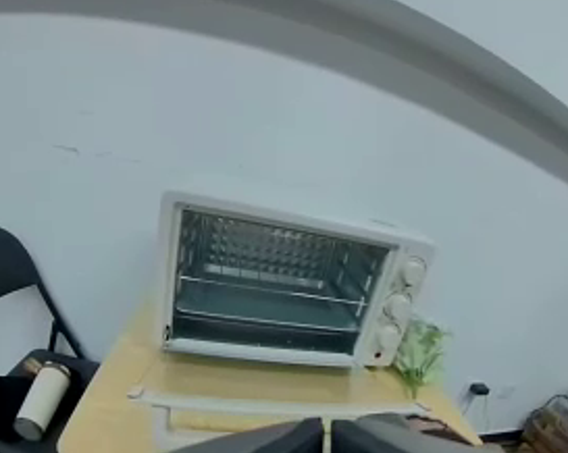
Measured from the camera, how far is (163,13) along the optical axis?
0.719m

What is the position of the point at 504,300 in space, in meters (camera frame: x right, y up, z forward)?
(0.845, -0.271, 1.003)

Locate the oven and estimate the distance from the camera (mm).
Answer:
(286,277), 699 mm

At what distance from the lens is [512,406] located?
1.182 m

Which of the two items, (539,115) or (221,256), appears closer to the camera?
(221,256)

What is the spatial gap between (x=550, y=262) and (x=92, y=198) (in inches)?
63.11

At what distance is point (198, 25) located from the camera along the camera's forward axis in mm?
736

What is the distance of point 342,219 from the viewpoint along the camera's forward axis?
47.1 centimetres

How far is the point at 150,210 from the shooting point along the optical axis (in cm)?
82.3

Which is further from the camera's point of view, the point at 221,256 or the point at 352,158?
the point at 352,158

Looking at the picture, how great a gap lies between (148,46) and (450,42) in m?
0.755

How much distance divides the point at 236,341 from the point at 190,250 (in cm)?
18.5

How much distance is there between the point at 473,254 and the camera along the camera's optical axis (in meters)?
0.942

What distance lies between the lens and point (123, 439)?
12.19 inches

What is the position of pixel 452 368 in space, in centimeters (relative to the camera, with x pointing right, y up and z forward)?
(66.5, -56.4, 105.4)

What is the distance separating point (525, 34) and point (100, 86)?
110.5cm

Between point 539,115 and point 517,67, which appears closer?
point 517,67

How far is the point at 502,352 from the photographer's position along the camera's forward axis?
3.513ft
